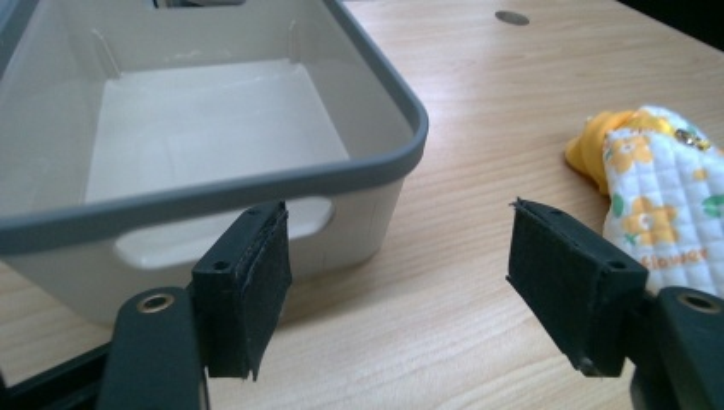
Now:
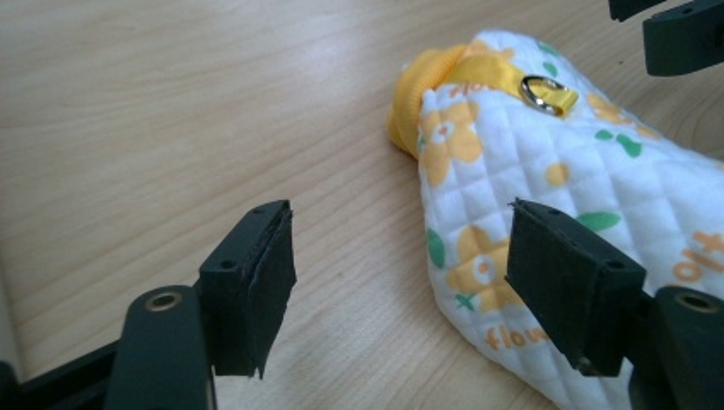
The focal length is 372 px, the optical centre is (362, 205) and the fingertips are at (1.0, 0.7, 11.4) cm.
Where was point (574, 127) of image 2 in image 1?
[709, 155]
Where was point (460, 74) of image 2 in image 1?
[632, 124]
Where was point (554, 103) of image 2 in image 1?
[698, 143]
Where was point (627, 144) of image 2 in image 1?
out of view
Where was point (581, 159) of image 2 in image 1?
[716, 168]
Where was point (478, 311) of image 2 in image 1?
[638, 245]
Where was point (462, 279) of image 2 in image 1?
[631, 224]
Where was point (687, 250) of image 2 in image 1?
out of view
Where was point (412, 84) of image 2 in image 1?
[599, 126]
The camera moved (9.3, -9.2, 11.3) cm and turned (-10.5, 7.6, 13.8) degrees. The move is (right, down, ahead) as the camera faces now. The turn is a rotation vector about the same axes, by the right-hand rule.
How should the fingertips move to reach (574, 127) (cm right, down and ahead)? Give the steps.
Same point in image 1: (709, 155)
Lens distortion: small
With the camera's turn undone = (709, 155) rotated by (10.5, -7.6, -13.8) degrees = (616, 19)
Shift in y = 19 − 127 = -108 px
Pixels from centre = 19 − 205 = -186 px
Depth = (focal length × move down − pixels from centre × move ahead) / shift = (372 × (-9.2) − (-186) × 11.3) / (-108) = (-3422.4 − (-2101.8)) / (-108) = -1320.6 / (-108) = 12.2 cm
Right of the camera = (x − centre x) × depth / focal length = (574 − 362) × 12.2 / 372 = 7.0 cm
Down from the camera = (y − centre y) × depth / focal length = (127 − 205) × 12.2 / 372 = -2.6 cm
From the fingertips = (right, down, depth) − fingertips = (7.0, -2.6, 12.2) − (1.0, 0.7, 11.4) = (6.0, -3.3, 0.8) cm
Between the fingers? no
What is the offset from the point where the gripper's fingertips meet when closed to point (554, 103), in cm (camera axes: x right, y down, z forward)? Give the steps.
Same point in image 1: (698, 143)
Lens distortion: small
With the camera's turn undone = (698, 143) rotated by (10.5, -7.6, -13.8) degrees = (605, 9)
Shift in y = 9 − 103 = -94 px
Pixels from centre = 9 − 205 = -196 px
Depth = (focal length × move down − pixels from centre × move ahead) / shift = (372 × (-9.2) − (-196) × 11.3) / (-94) = (-3422.4 − (-2214.8)) / (-94) = -1207.6 / (-94) = 12.8 cm
Right of the camera = (x − centre x) × depth / focal length = (554 − 362) × 12.8 / 372 = 6.6 cm
Down from the camera = (y − centre y) × depth / focal length = (103 − 205) × 12.8 / 372 = -3.5 cm
From the fingertips = (right, down, depth) − fingertips = (6.6, -3.5, 12.8) − (1.0, 0.7, 11.4) = (5.6, -4.2, 1.4) cm
Between the fingers? no
